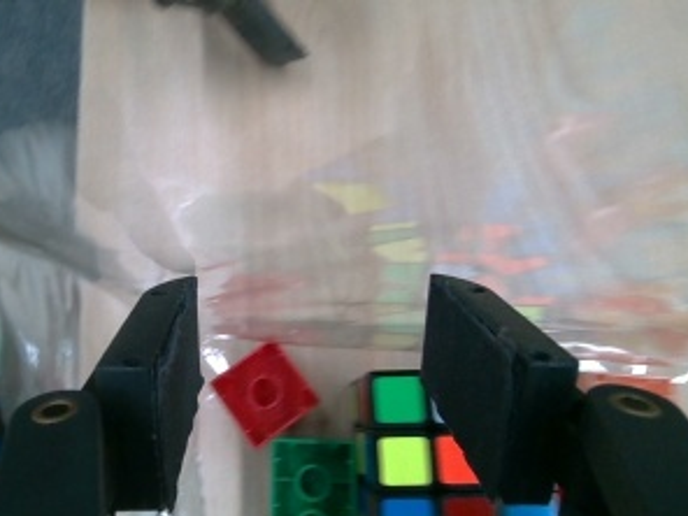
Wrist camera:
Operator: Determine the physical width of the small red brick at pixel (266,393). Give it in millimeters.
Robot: The small red brick at pixel (266,393): about 31 millimeters.
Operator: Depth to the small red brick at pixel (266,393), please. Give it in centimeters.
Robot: Looks like 20.0 centimeters.
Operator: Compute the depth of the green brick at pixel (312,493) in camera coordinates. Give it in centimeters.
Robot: The depth is 18.8 centimeters.
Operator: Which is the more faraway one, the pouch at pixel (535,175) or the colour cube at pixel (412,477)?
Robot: I'd go with the pouch.
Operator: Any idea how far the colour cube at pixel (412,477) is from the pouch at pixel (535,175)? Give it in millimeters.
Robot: The distance is about 158 millimeters.
